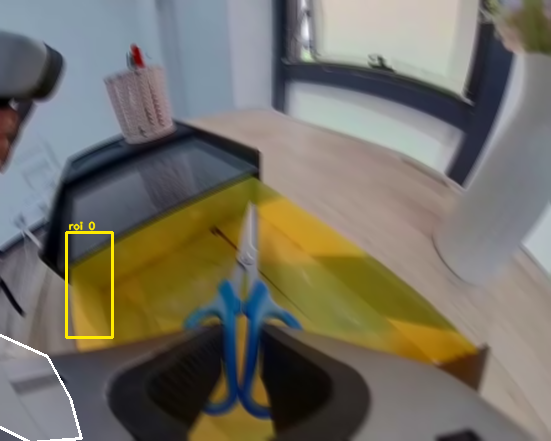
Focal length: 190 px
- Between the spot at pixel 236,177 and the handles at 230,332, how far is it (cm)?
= 13.3
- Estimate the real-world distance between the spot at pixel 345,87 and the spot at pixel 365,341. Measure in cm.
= 92.1
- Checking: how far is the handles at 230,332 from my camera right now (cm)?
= 9.9
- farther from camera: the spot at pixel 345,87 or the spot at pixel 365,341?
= spot at pixel 345,87
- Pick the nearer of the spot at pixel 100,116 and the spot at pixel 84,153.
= spot at pixel 84,153
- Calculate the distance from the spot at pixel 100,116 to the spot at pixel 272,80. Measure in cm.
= 134.1
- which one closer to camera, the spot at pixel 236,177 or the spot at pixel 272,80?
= spot at pixel 236,177
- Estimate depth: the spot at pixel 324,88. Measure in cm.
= 81.3
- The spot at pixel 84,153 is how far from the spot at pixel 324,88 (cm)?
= 97.5
